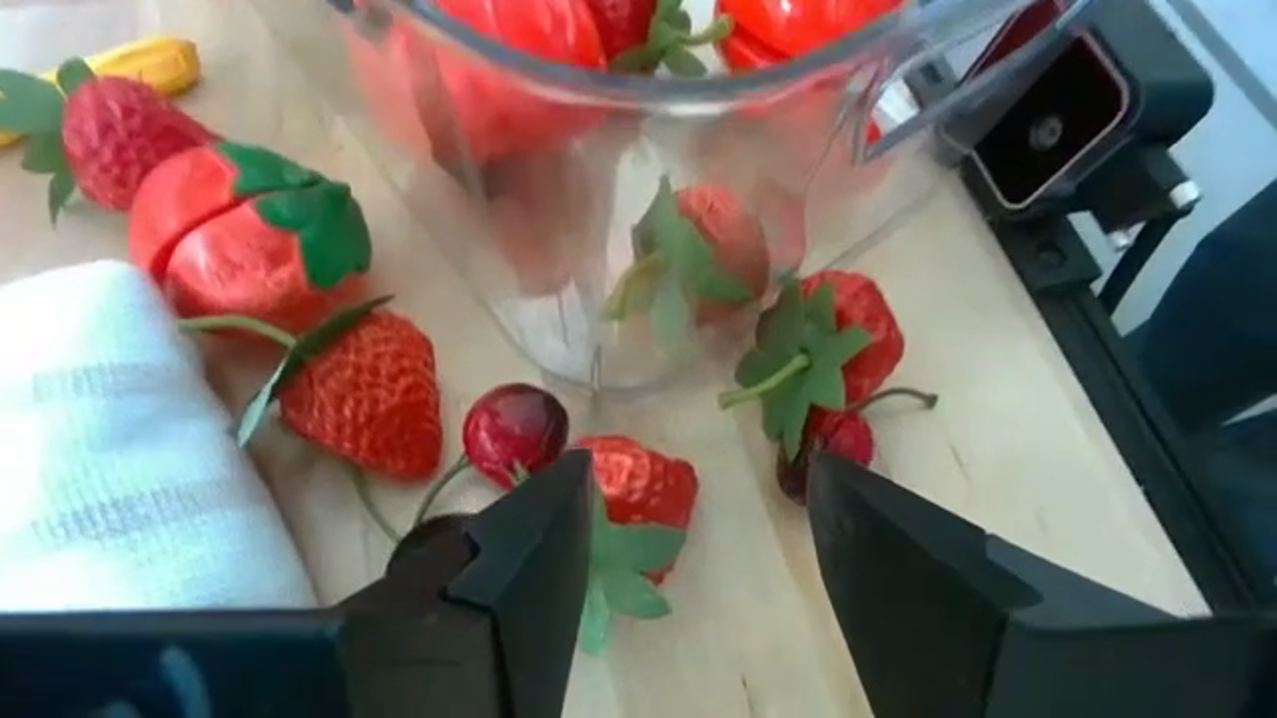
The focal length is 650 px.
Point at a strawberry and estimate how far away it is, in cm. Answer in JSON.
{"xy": [104, 132], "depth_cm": 14.8}
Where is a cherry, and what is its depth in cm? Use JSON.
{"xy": [515, 417], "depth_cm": 13.7}
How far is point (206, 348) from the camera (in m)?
0.153
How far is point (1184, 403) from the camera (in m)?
0.175
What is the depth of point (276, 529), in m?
0.125
